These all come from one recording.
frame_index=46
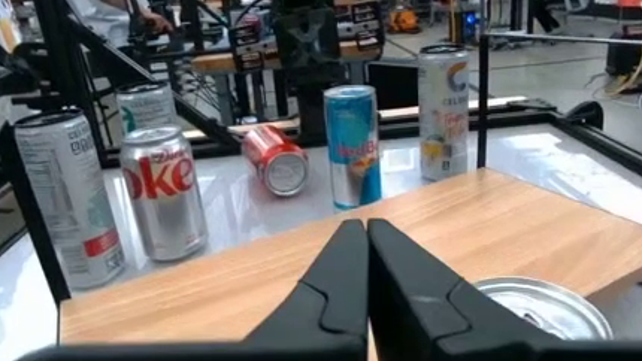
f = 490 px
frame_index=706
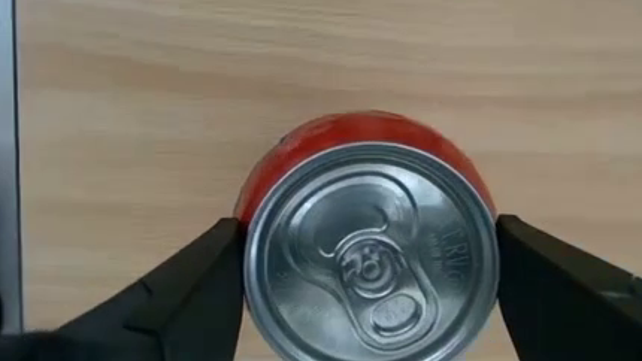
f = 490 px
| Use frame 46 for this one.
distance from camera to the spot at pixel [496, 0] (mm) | 4263 |
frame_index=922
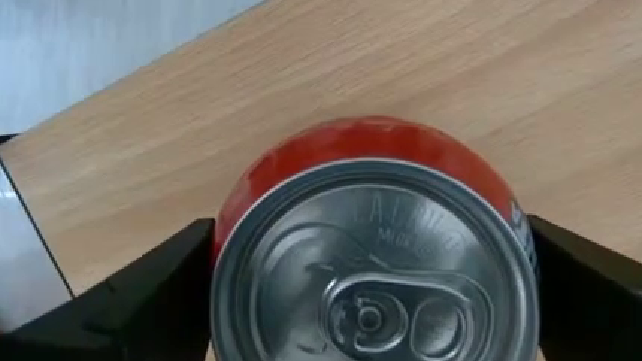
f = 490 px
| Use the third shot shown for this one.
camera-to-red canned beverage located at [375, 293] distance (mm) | 80 |
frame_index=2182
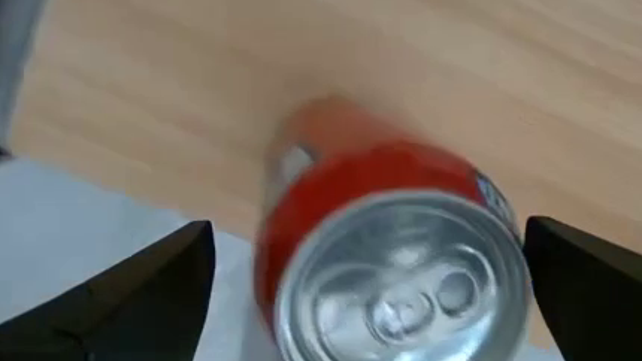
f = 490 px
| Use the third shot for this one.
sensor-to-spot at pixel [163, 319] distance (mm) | 75 |
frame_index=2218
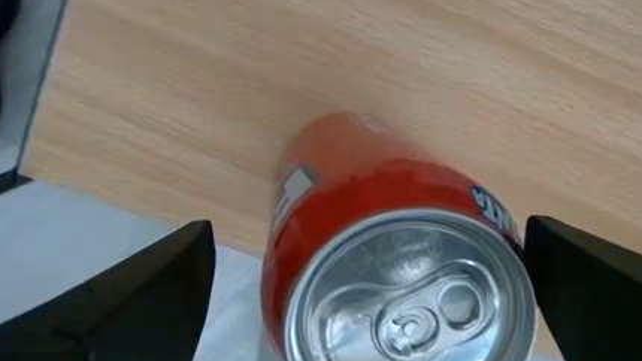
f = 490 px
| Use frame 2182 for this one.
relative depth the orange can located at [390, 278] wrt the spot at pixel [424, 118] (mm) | -112 |
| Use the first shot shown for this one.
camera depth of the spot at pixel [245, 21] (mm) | 602 |
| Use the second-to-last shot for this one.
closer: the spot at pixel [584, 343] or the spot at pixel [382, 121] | spot at pixel [584, 343] |
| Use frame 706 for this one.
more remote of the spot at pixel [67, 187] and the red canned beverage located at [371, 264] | spot at pixel [67, 187] |
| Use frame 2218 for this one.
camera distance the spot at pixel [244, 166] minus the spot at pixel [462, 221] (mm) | 115 |
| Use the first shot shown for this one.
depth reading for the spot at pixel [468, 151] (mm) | 591 |
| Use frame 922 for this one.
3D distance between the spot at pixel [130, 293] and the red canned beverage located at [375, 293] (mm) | 38 |
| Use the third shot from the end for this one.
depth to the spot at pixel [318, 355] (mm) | 82 |
